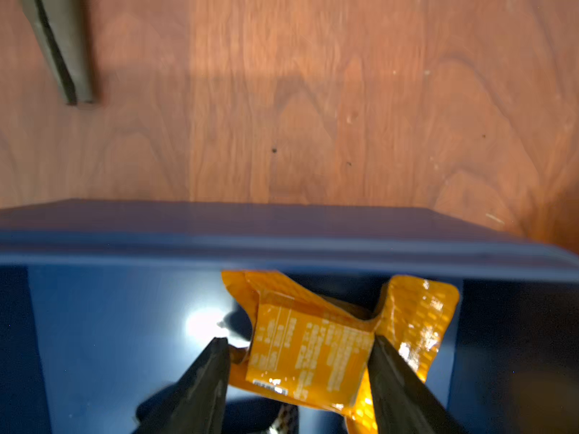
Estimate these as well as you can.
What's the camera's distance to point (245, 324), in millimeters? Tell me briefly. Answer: Point (245, 324) is at a depth of 110 millimeters.
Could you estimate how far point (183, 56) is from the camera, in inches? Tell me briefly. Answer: Measured from the camera, point (183, 56) is 3.7 inches away.
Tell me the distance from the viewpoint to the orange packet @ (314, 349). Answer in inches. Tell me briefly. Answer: In camera coordinates, the orange packet @ (314, 349) has a depth of 3.1 inches.
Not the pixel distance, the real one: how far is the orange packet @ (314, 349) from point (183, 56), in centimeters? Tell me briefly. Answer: distance from the orange packet @ (314, 349) to point (183, 56) is roughly 11.0 centimeters
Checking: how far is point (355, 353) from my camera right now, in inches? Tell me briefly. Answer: The z-distance from the camera to point (355, 353) is 3.0 inches.
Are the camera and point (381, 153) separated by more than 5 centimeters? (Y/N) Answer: Y
